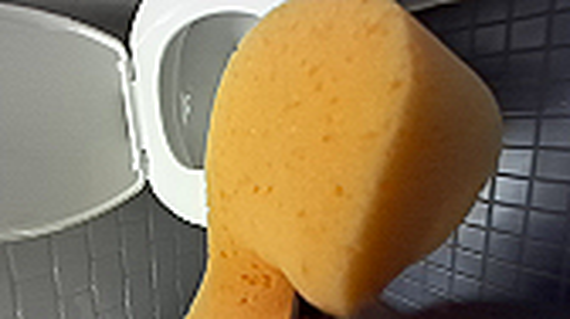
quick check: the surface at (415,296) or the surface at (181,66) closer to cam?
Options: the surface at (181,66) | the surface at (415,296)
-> the surface at (181,66)
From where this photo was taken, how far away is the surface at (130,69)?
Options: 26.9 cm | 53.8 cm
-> 53.8 cm
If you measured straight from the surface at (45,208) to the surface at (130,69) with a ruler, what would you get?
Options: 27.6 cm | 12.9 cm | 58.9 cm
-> 27.6 cm
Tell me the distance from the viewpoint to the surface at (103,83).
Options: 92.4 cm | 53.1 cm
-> 53.1 cm
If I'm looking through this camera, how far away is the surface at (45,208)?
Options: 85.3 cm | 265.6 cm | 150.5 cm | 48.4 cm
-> 48.4 cm
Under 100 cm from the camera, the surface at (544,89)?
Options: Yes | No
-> Yes
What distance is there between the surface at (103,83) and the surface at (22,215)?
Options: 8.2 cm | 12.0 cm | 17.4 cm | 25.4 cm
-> 25.4 cm
